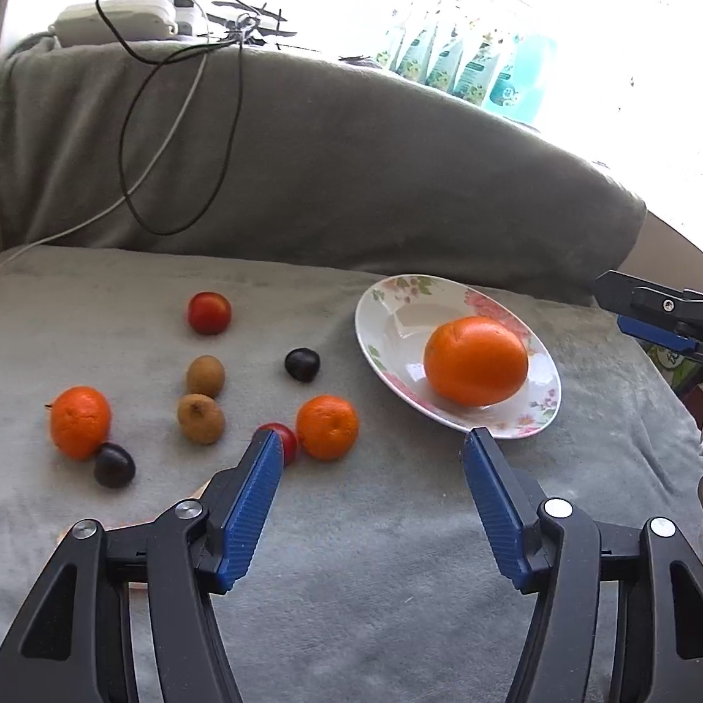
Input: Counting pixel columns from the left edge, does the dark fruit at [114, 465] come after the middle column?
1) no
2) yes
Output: 1)
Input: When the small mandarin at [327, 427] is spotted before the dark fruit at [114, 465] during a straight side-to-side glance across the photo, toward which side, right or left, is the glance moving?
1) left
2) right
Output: 1)
